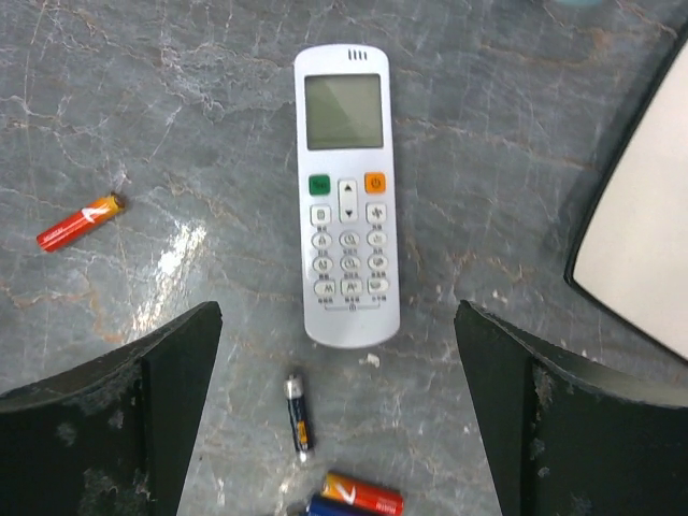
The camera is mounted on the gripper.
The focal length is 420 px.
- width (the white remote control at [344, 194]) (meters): 0.04
